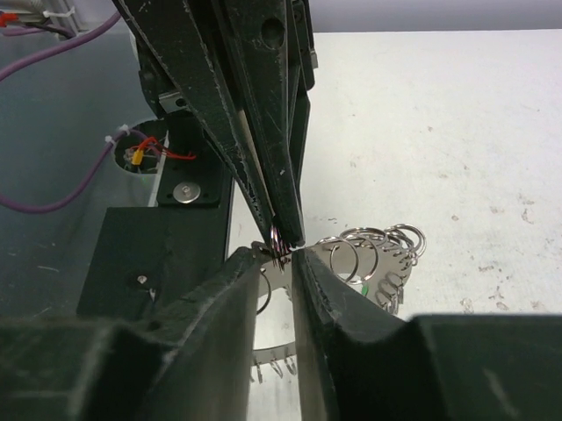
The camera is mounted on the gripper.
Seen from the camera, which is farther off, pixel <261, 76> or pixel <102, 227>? pixel <102, 227>
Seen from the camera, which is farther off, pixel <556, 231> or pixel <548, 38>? pixel <548, 38>
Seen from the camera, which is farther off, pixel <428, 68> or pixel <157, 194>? pixel <428, 68>
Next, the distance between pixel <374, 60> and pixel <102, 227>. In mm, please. around 444 millimetres
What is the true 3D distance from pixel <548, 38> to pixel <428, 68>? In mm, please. around 221 millimetres
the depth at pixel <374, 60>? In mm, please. around 572 millimetres
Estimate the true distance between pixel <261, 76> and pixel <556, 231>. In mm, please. around 401 millimetres
